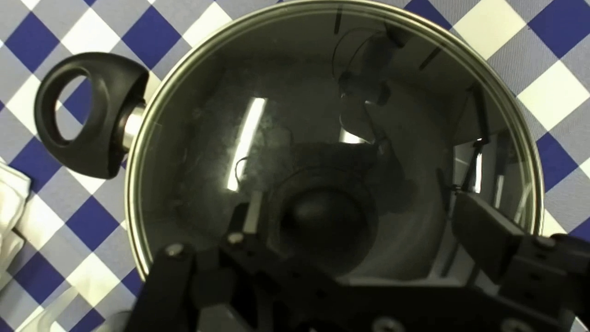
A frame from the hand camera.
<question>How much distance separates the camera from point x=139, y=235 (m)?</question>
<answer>Roughly 0.221 m from the viewpoint.</answer>
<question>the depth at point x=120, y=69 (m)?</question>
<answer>Depth: 0.219 m.</answer>
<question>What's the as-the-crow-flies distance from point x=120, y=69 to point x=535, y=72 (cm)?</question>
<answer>About 33.0 cm apart.</answer>
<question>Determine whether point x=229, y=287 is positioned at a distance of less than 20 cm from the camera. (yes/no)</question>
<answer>Yes</answer>
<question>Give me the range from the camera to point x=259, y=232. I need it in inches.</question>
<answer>It's about 4.9 in away.</answer>
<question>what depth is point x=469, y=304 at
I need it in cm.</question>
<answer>About 8.9 cm.</answer>
